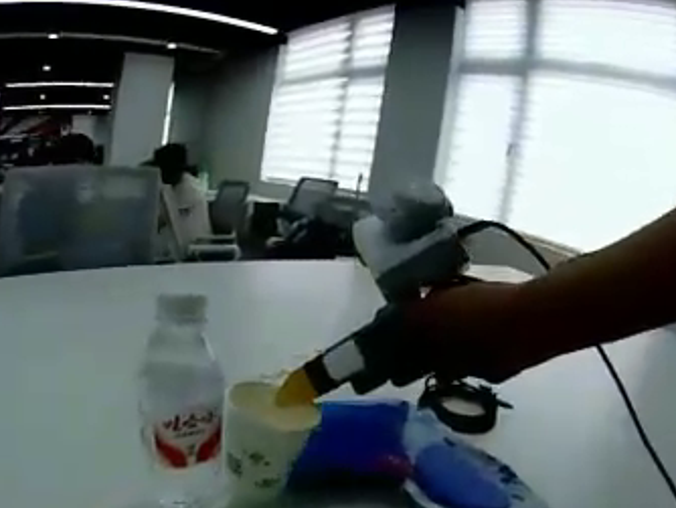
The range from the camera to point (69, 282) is 29.4 inches.
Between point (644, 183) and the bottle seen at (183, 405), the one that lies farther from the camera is point (644, 183).
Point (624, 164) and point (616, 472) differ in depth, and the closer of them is point (616, 472).
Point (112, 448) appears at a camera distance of 12.8 inches.
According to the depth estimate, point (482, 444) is 15.7 inches from the camera.
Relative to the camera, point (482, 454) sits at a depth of 14.5 inches.
